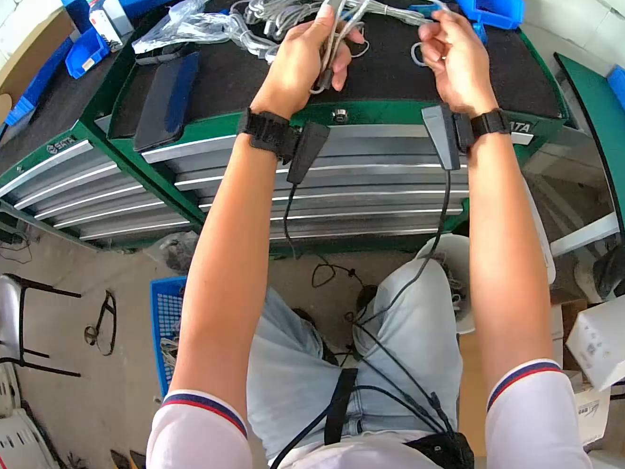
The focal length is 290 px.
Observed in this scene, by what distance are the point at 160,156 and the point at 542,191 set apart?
144.0cm

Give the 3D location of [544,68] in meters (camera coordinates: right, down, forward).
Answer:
(0.370, -0.288, 0.307)

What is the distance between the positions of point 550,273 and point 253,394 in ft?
2.86

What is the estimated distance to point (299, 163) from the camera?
0.30 m

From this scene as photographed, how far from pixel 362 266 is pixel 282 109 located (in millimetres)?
813

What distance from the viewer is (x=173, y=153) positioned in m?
0.39

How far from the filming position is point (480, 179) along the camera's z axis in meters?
0.26

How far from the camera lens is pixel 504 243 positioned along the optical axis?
23.6 centimetres

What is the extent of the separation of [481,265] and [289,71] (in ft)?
0.89

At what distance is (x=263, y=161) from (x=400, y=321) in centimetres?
41.2

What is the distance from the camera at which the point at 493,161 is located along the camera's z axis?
241 mm

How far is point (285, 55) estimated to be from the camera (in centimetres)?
24.5

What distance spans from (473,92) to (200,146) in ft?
1.17

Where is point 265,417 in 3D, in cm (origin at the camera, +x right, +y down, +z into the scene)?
(-10.7, 35.9, 49.0)

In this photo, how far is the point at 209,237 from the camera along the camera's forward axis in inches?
10.16

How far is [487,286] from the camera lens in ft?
0.82

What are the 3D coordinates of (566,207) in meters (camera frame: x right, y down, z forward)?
(1.232, -0.149, 1.018)

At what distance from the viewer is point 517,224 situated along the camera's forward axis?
0.23 metres
